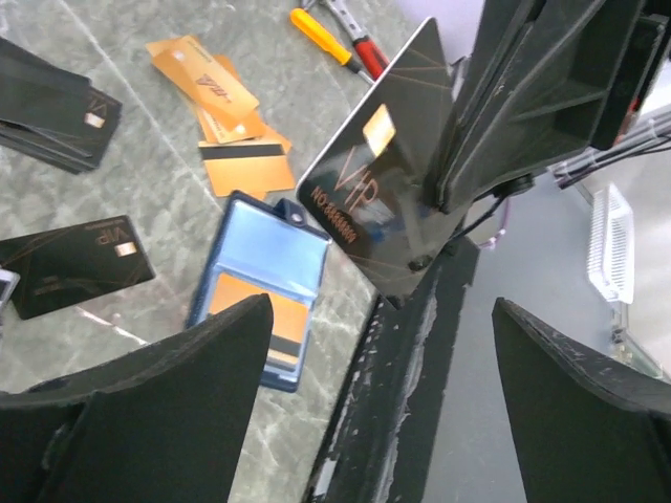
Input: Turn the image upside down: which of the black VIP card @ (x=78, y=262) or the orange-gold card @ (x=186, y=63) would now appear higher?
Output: the black VIP card
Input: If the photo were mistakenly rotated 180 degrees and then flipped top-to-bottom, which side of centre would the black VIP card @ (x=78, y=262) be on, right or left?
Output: right
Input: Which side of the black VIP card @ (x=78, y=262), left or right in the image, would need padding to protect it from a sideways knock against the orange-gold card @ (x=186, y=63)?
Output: right
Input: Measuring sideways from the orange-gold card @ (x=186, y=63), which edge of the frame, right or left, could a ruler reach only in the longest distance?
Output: right
